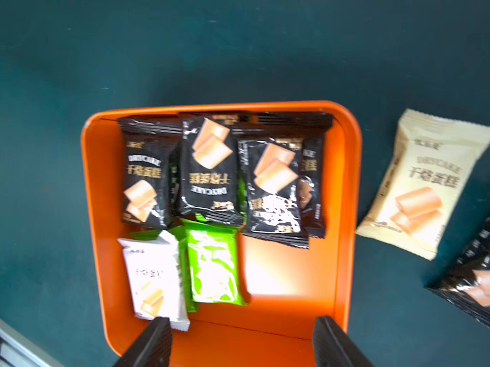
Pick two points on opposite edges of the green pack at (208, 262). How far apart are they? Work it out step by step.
Physical span ≈ 4.3 cm
Endpoints: (188, 265), (237, 260)
Span in pixels = √((237 - 188)² + (265 - 260)²) = 49 px
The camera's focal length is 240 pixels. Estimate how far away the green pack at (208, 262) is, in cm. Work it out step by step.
Distance = focal length × physical span / span in pixels = 240 × 4.3 / 49 = 21.1 cm
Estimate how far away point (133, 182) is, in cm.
19.4
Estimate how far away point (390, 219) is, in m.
0.174
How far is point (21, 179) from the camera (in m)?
0.277
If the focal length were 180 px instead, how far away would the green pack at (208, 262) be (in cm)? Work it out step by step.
Distance = focal length × physical span / span in pixels = 180 × 4.3 / 49 = 15.8 cm
